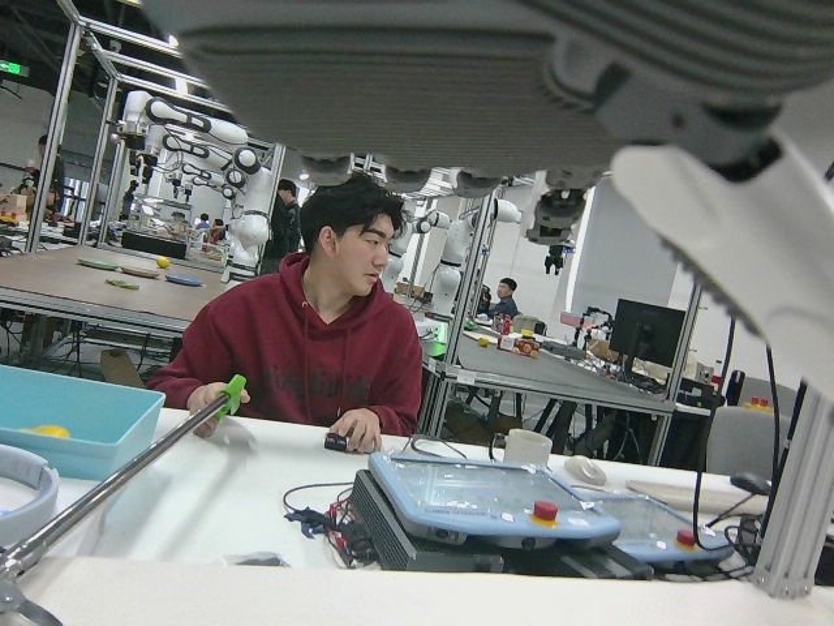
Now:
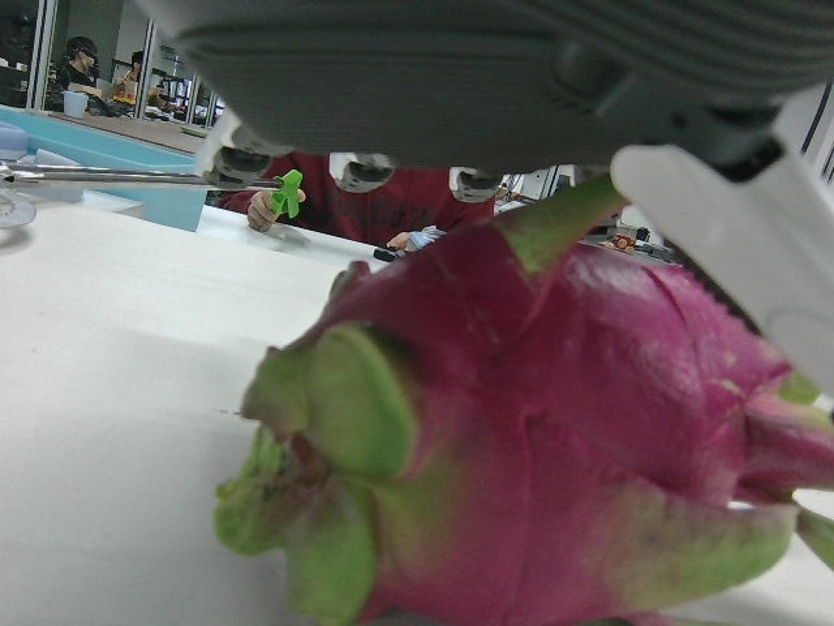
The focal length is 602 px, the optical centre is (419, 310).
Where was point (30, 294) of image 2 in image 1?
out of view
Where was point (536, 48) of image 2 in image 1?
on the gripper
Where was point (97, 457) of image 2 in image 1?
out of view
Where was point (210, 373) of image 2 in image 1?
out of view
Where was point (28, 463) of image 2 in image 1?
out of view
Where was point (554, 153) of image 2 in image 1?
on the gripper
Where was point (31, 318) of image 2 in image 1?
out of view
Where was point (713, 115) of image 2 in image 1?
on the gripper
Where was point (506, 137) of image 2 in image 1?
on the gripper
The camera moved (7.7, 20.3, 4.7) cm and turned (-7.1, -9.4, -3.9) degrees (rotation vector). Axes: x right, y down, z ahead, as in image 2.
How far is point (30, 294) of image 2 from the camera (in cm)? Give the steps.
In image 1: out of view, so can't triangulate
Depth ~ 28.6 cm
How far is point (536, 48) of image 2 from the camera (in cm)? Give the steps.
In image 1: it moves with the camera, so can't triangulate
Depth ~ 7.3 cm
